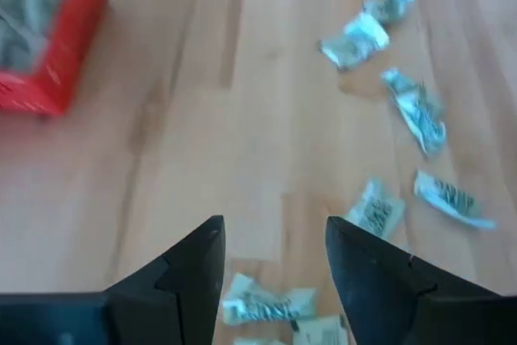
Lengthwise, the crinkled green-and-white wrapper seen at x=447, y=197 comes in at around 0.066 meters.
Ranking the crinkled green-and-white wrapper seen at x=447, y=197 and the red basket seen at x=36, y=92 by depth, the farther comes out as the crinkled green-and-white wrapper.
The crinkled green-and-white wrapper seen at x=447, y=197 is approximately 0.020 meters in width.
